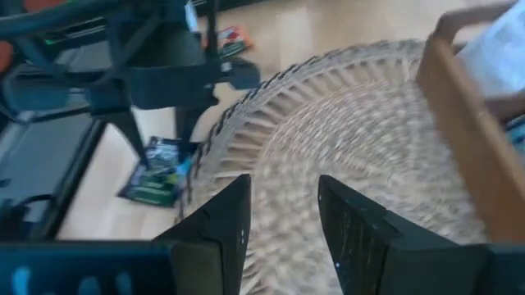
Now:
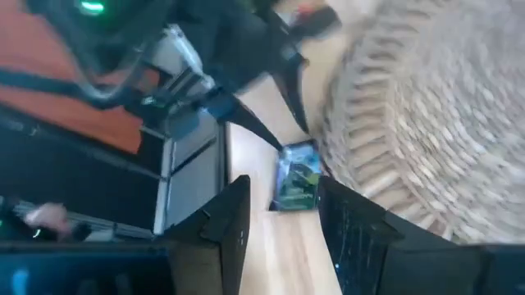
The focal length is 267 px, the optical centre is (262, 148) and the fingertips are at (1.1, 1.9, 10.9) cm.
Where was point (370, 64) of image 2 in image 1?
[264, 109]
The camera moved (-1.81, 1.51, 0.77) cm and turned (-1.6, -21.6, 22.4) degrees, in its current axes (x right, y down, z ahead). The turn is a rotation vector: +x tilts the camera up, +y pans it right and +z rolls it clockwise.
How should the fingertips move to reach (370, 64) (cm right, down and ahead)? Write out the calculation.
Same point in image 1: (264, 109)
Lens distortion: small
Corrected for the turn = (264, 109) rotated by (1.6, 21.6, -22.4) degrees = (349, 80)
Disparity in x = 349 − 370 = -21 px
Pixels from centre = 349 − 262 = 87 px
Depth = (focal length × move right − pixels from centre × move ahead) / disparity = (267 × (-1.81) − 87 × 0.77) / (-21) = (-483.27 − 66.99) / (-21) = -550.26 / (-21) = 26.2 cm
Right of the camera = (x − centre x) × depth / focal length = (370 − 262) × 26.2 / 267 = 10.6 cm
Down from the camera = (y − centre y) × depth / focal length = (64 − 148) × 26.2 / 267 = -8.2 cm
Offset = (right, down, depth) − fingertips = (10.6, -8.2, 26.2) − (1.1, 1.9, 10.9) = (9.5, -10.1, 15.3) cm
If I closed now, would that point be between the fingertips? no
